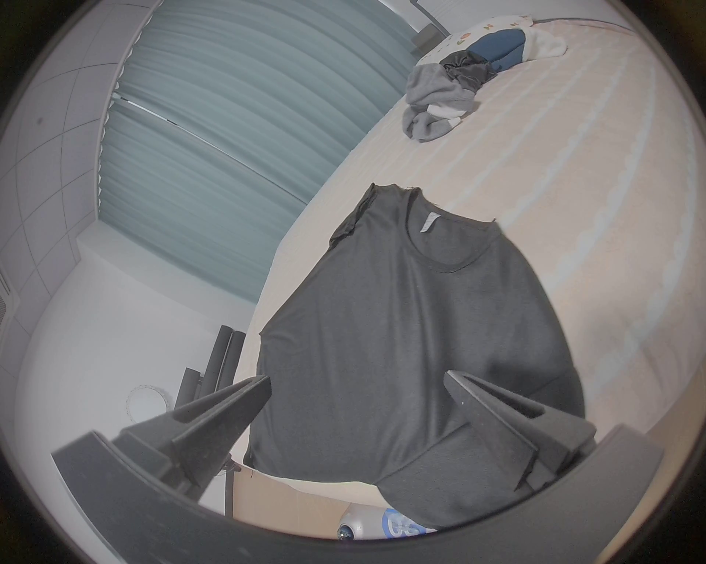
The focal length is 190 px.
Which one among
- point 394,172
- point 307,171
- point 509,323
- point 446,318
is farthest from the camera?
point 307,171

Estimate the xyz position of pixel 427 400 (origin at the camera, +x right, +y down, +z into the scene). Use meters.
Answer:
(0.063, 0.100, 0.139)

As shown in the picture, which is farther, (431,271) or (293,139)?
(293,139)

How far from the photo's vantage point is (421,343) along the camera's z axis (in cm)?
17.3

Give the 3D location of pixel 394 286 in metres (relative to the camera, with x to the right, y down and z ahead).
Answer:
(0.054, 0.005, 0.240)

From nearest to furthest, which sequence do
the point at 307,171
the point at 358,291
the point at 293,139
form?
the point at 358,291 → the point at 293,139 → the point at 307,171

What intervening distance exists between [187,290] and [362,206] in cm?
259.0

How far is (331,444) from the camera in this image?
18.9 cm

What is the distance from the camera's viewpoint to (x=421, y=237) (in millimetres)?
240

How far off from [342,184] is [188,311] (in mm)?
2354

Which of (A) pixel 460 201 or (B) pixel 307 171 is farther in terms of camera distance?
(B) pixel 307 171

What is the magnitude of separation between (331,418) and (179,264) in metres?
2.748

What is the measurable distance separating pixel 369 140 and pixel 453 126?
71.3 centimetres

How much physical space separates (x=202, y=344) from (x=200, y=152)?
2018 mm

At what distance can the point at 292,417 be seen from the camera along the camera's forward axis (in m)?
0.272

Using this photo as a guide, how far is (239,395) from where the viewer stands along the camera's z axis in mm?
63

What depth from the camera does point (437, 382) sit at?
14.2cm

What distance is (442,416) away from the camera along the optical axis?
0.122 m

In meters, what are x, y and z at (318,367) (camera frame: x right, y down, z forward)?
(-0.053, 0.134, 0.284)

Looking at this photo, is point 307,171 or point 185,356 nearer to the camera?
point 307,171

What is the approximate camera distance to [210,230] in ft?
5.549

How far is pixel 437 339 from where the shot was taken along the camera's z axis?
162 millimetres

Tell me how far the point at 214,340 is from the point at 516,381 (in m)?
2.664
